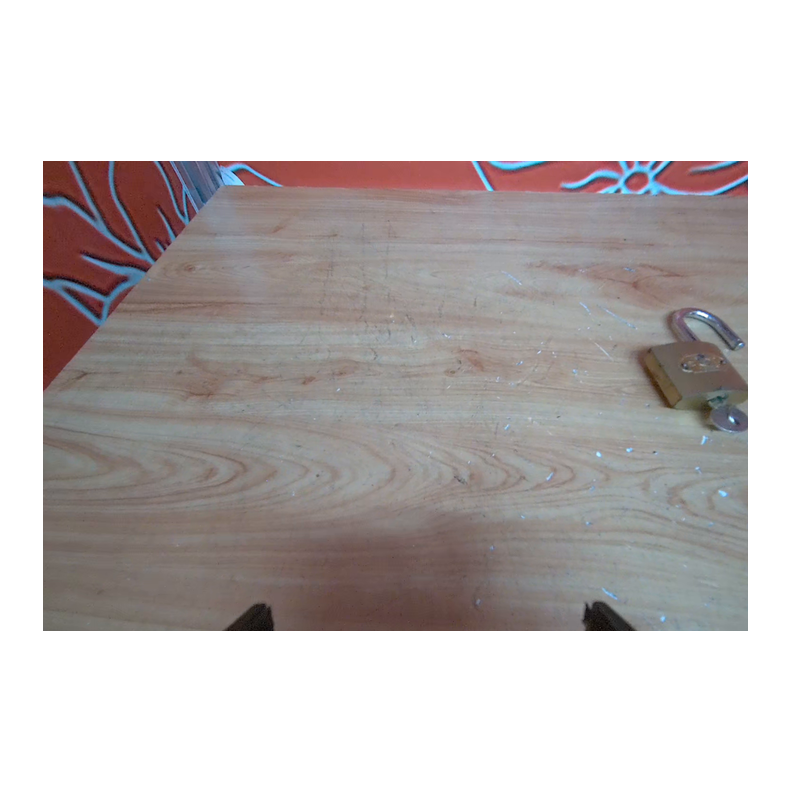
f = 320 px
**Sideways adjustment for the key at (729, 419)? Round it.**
right: 18 centimetres

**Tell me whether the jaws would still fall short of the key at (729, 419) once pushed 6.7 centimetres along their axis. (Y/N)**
Y

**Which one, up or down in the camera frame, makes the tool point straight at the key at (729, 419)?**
up

